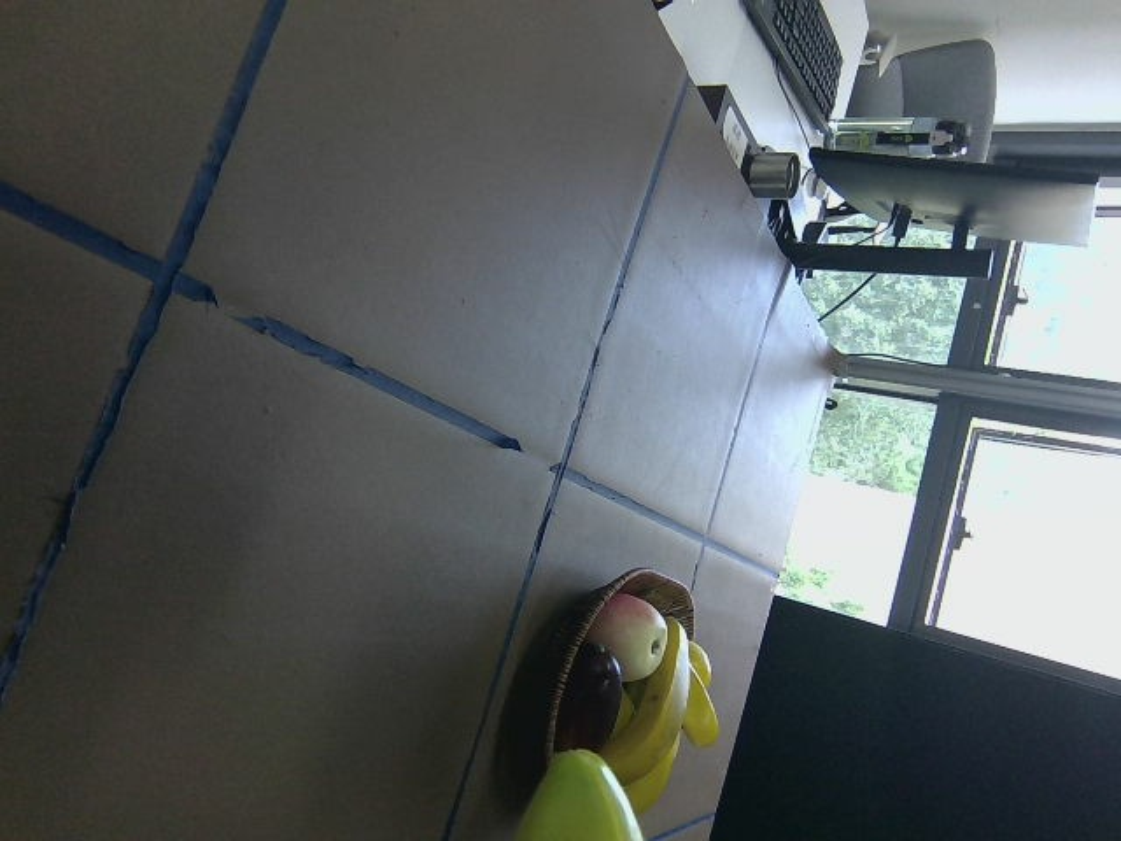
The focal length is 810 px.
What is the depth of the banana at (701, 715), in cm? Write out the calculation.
Real size: about 6.4 cm
Edges: (701, 678), (701, 745)
Size in the image = 745 - 678 = 67 px
Depth = focal length * real size / size in the image = 810 * 6.4 / 67 = 77.4 cm
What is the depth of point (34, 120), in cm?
31.7
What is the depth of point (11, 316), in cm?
32.3
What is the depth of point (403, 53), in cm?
47.1
